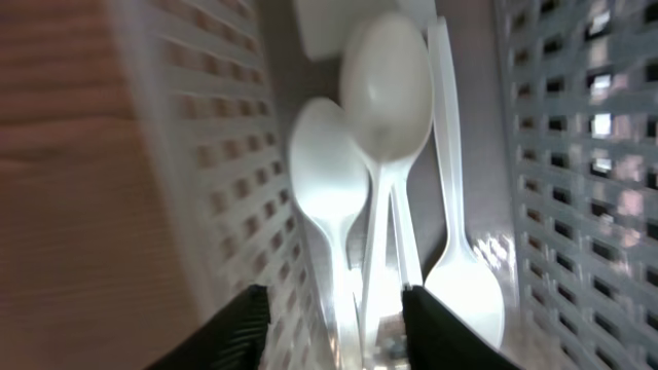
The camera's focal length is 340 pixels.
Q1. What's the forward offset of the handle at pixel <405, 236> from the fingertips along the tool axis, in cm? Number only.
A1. 6.9

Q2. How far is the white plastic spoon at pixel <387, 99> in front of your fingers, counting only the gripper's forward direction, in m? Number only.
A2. 0.073

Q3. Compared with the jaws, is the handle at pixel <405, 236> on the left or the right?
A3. right

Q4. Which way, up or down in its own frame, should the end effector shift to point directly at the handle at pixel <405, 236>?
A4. down

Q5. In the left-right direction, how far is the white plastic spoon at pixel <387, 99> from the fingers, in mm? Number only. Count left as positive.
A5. -24

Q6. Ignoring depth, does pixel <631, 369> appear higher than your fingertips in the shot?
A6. no

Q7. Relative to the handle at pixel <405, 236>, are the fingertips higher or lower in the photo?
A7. lower

